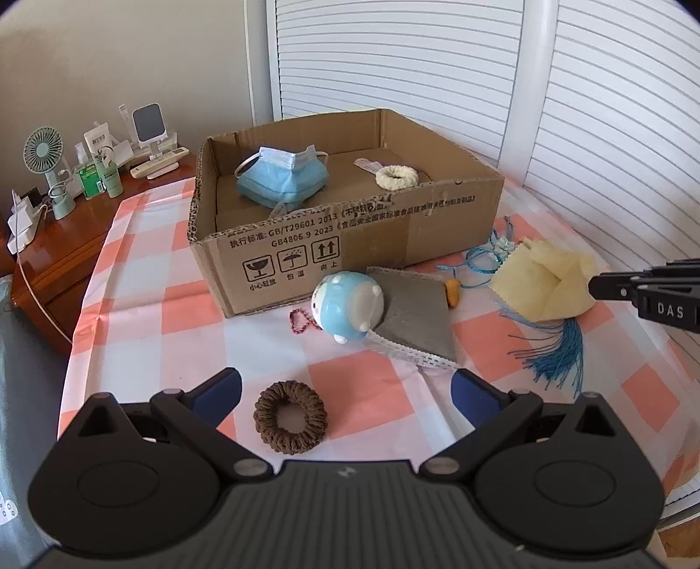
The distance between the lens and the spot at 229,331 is 23cm.
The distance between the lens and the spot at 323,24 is 57cm.
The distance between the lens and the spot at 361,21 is 50cm.
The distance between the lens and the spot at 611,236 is 35cm.
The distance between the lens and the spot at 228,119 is 84cm.
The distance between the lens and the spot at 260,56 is 75cm.
